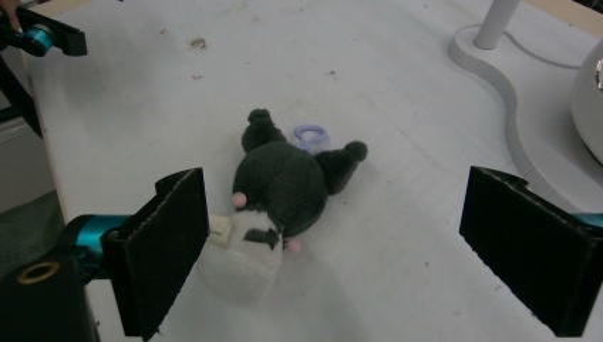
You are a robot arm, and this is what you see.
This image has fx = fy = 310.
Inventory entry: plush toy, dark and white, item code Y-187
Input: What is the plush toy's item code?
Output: The plush toy's item code is Y-187.
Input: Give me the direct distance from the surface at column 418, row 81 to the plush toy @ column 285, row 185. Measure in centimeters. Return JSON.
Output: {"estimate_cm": 18.5}
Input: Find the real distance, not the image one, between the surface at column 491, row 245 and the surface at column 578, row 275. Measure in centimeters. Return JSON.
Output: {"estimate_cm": 2.4}
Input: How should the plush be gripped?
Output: Gently, around its soft body.
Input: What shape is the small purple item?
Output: A ring or loop.
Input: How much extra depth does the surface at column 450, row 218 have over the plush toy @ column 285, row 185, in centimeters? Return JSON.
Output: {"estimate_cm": 3.7}
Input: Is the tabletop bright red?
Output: No, it's white.
